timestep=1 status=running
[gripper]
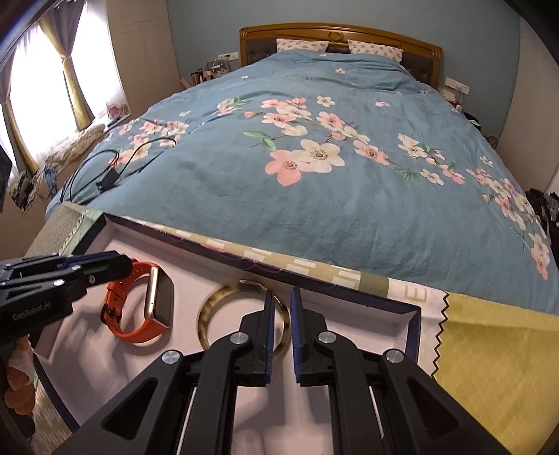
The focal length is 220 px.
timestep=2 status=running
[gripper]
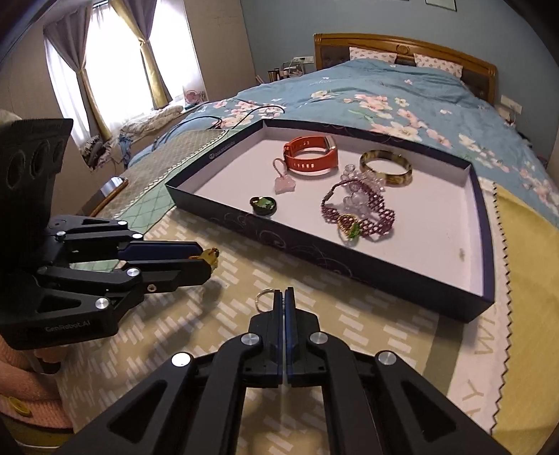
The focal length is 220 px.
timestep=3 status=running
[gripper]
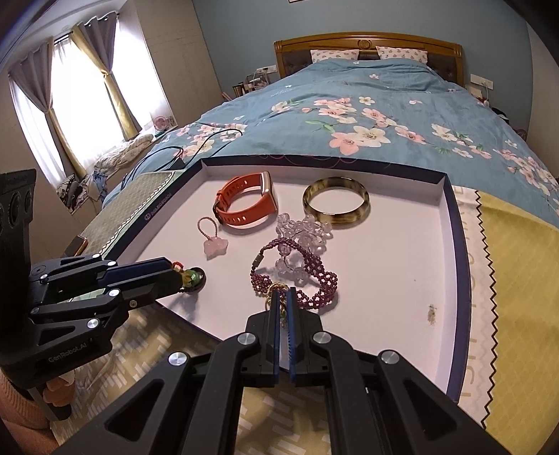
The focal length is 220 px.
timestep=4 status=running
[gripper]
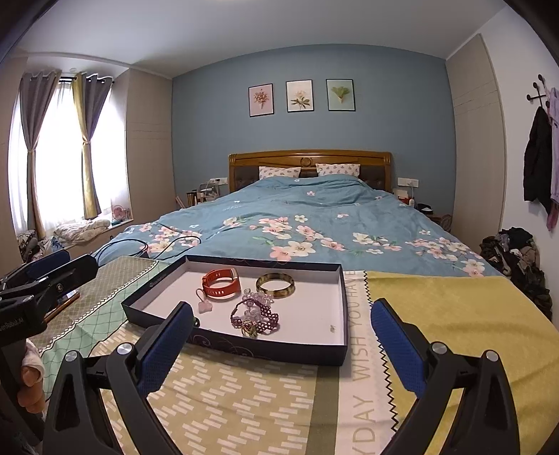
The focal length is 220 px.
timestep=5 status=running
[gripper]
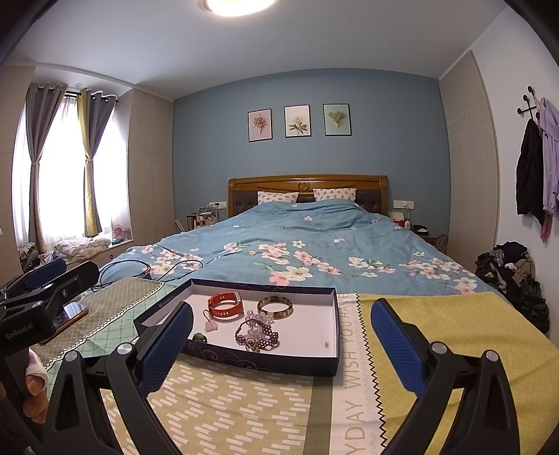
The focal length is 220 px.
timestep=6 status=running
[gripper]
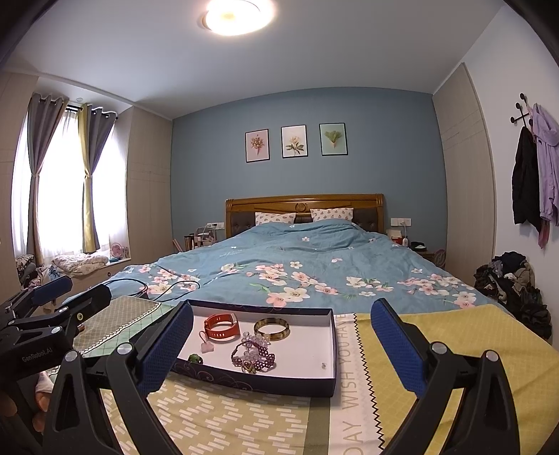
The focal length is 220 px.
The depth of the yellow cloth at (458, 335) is twenty-four centimetres.
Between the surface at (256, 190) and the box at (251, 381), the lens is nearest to the box at (251, 381).
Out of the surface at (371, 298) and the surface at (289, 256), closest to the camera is the surface at (371, 298).
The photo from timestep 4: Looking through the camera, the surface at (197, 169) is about two hundred seventy-one centimetres away.
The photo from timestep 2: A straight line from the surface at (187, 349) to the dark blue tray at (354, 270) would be twelve centimetres long.
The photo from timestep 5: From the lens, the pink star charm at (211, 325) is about thirty-one centimetres away.
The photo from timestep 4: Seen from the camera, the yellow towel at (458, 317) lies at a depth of twenty-two centimetres.
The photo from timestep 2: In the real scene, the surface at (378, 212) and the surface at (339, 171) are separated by eight centimetres, point to point.
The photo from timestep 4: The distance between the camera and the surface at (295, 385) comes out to seventeen centimetres.
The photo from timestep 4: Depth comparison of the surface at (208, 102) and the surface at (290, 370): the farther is the surface at (208, 102).
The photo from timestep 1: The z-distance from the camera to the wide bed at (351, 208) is thirty centimetres.
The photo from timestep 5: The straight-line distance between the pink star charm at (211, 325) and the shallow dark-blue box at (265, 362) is thirteen centimetres.
